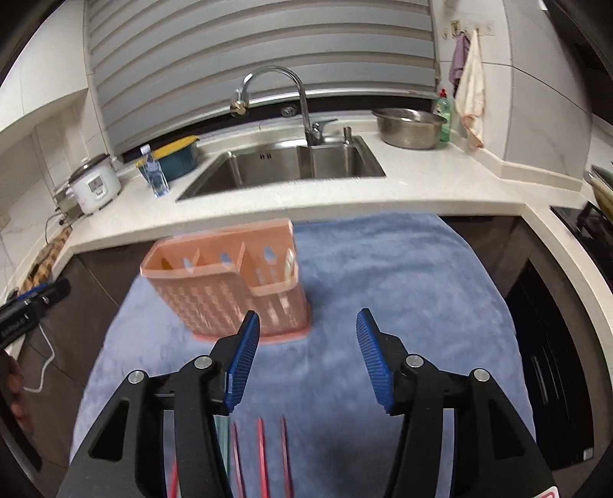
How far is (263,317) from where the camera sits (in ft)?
0.904

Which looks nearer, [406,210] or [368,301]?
[368,301]

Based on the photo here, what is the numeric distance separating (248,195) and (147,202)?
413 mm

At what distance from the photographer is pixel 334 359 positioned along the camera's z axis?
0.271 meters

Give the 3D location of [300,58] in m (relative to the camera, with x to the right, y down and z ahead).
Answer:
(-0.030, -0.797, 0.700)

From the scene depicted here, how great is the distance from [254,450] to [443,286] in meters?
0.346

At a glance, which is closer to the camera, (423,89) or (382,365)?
(382,365)

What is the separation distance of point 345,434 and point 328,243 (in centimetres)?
31.8

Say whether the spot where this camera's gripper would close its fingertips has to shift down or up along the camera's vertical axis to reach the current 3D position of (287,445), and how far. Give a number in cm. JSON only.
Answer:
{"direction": "down", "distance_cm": 16.8}

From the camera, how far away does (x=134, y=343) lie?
31.8cm

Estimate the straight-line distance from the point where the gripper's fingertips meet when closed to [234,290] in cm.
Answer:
13.3

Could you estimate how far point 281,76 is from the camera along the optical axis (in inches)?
29.88

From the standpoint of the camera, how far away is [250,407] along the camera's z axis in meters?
0.236

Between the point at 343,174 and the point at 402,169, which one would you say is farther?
the point at 343,174

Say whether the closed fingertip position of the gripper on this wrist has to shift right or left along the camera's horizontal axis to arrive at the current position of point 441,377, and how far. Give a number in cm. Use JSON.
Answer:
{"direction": "right", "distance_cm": 4.4}

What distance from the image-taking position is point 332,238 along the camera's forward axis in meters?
0.445

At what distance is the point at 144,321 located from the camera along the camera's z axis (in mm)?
355

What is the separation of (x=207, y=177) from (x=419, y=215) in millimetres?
667

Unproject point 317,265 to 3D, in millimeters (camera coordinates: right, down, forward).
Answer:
(16, 13, 399)

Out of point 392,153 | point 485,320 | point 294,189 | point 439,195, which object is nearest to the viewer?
point 485,320

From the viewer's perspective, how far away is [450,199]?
0.439m

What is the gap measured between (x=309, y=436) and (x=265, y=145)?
0.964 m

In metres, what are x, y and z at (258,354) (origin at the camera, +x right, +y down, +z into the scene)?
(-0.066, 0.129, 0.293)

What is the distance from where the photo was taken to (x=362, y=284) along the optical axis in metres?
0.352

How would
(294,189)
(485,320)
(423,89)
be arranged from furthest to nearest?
1. (423,89)
2. (294,189)
3. (485,320)

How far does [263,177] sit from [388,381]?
3.177ft

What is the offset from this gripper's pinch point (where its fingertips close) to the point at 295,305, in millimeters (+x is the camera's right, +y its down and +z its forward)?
(-15, 19, 141)
